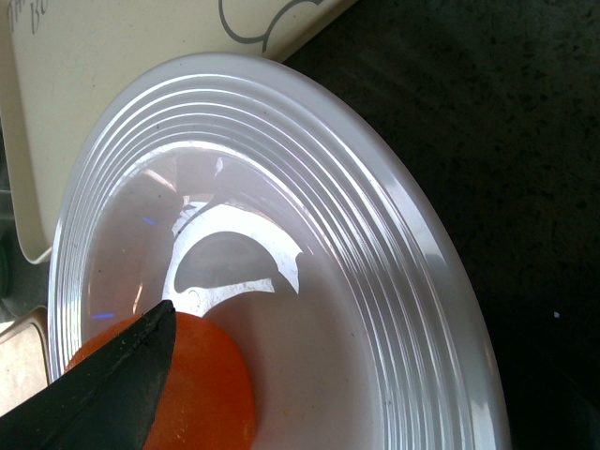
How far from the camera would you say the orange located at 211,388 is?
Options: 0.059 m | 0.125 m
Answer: 0.125 m
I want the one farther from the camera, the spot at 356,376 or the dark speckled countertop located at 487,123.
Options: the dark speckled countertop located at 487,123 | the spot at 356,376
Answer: the spot at 356,376
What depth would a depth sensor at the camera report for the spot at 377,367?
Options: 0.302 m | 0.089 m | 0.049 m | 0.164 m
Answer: 0.089 m
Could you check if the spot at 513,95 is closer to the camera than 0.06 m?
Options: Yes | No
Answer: No
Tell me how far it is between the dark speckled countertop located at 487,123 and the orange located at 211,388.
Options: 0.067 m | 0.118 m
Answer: 0.118 m
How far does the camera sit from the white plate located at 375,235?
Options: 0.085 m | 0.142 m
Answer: 0.085 m
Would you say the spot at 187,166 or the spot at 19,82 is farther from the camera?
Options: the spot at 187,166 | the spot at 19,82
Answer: the spot at 19,82
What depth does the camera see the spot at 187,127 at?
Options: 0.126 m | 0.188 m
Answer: 0.126 m
